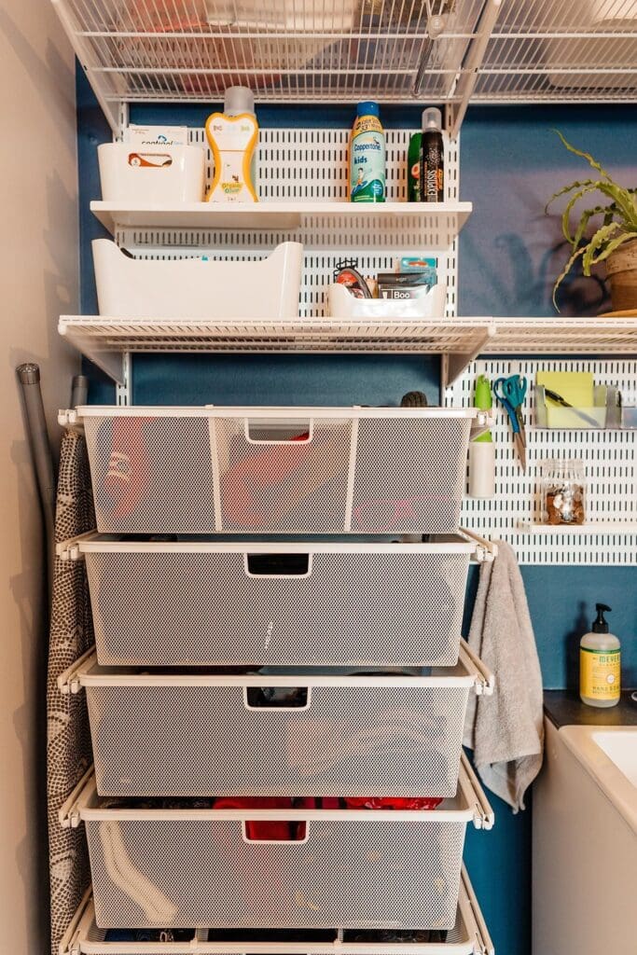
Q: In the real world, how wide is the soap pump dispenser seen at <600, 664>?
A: ~0.07 metres
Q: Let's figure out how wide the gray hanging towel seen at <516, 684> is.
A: ~0.13 metres
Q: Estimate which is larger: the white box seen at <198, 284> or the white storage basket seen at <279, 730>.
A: The white storage basket
